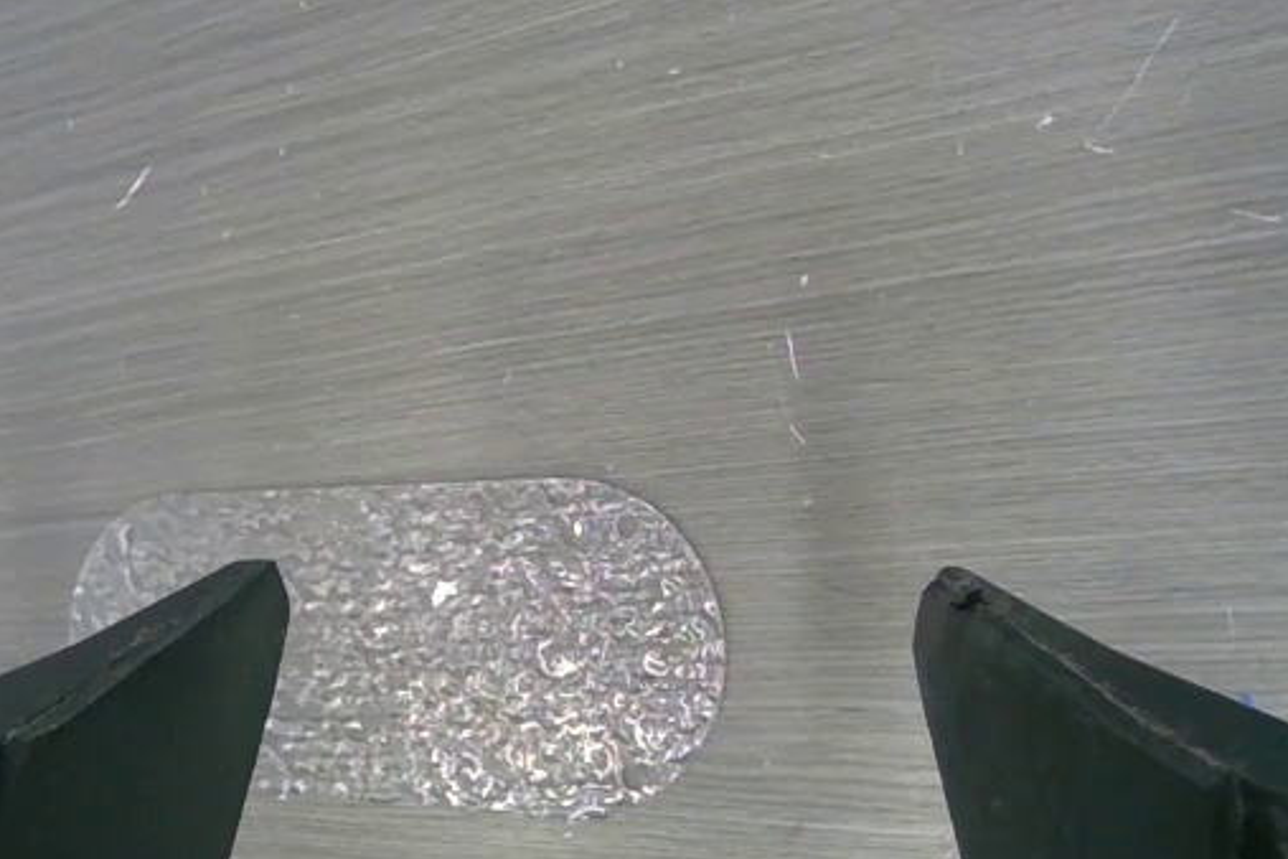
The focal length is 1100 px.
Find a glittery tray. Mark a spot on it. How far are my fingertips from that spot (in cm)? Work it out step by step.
Where the fingertips would meet: pixel (589, 587), depth ≈ 14.9 cm
Glittery tray: pixel (501, 667), depth ≈ 39.3 cm
Forward = object depth - fingertip depth = 39.3 - 14.9 = 24.4 cm
Right of the fingertips ≈ -3.6 cm
Down from the fingertips ≈ 5.8 cm
Straight-line distance = √(forward² + right² + down²) = √(24.4² + (-3.6)² + 5.8²) = 25.3 cm
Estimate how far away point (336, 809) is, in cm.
41.8
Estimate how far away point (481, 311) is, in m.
0.410
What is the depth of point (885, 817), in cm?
33.7
